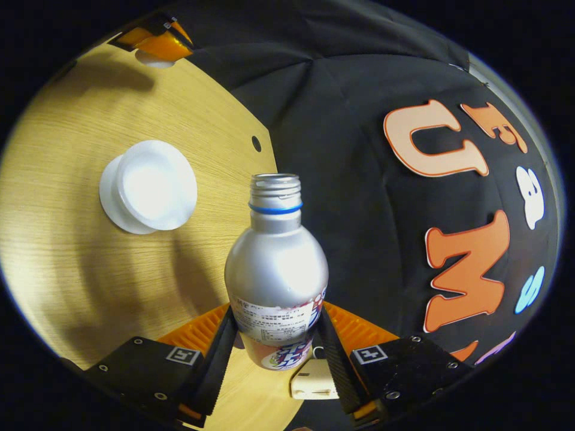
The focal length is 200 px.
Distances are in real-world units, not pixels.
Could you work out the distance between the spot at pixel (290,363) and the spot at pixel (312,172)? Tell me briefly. Around 47.3 centimetres.
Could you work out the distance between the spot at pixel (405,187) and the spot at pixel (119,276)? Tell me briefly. Around 52.5 centimetres.
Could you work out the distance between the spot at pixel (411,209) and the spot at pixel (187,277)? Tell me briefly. Around 45.2 centimetres.
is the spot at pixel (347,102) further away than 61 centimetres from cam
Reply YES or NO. NO
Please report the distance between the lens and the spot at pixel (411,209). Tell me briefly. Close to 37.5 centimetres.
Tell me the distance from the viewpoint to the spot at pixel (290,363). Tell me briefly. 11.2 centimetres, roughly.
